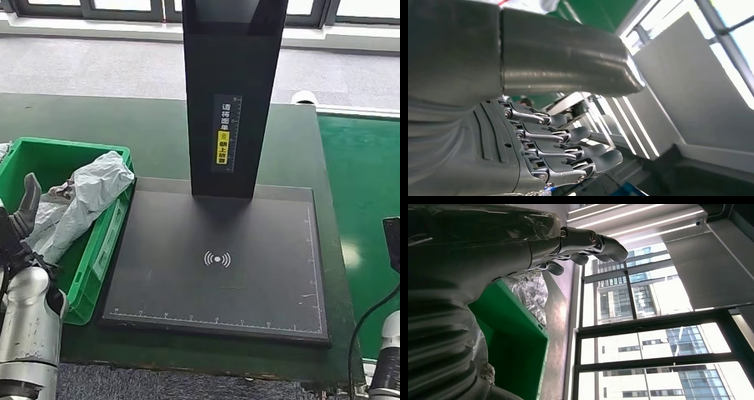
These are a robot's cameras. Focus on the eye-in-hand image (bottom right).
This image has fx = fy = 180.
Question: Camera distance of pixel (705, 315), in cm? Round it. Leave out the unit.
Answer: 241

